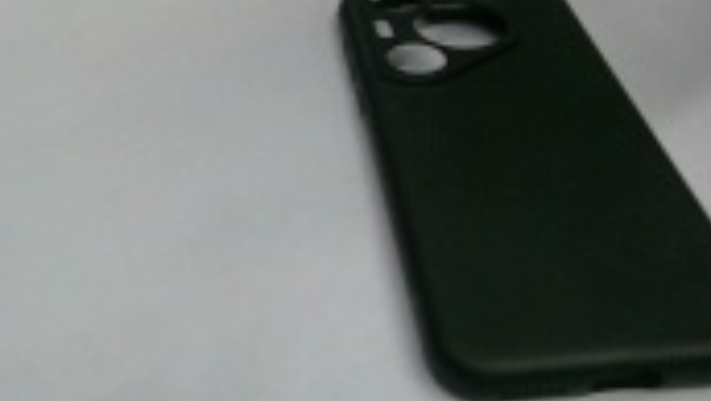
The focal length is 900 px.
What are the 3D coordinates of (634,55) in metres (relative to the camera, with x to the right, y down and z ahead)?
(0.090, -0.047, 0.298)

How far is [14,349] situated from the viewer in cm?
20.1

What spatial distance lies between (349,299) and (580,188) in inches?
2.61

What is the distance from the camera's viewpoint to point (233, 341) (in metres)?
0.207

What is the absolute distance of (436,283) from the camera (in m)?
0.209

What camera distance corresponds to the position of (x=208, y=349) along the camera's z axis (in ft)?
0.671

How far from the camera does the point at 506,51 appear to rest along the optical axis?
27.8 cm

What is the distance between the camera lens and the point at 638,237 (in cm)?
22.3

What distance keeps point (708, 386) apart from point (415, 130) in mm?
95

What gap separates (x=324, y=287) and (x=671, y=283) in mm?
79

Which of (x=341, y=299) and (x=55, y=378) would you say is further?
(x=341, y=299)

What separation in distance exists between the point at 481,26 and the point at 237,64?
0.267 ft

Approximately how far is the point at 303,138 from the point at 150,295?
0.070m

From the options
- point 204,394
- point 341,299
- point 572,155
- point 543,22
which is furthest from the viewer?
point 543,22

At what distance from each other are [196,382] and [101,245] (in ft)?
0.162

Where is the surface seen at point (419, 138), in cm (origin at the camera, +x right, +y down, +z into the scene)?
(1.7, -1.7, 24.6)

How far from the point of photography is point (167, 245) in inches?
8.94

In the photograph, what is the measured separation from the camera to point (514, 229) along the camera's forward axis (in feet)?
0.730

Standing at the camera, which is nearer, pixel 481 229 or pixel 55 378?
pixel 55 378

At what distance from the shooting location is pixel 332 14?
0.313m

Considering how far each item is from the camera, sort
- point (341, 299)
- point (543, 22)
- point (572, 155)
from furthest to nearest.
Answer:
point (543, 22) → point (572, 155) → point (341, 299)

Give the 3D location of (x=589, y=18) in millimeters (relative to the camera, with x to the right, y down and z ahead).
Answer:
(80, -63, 315)

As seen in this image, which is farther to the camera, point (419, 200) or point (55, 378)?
point (419, 200)
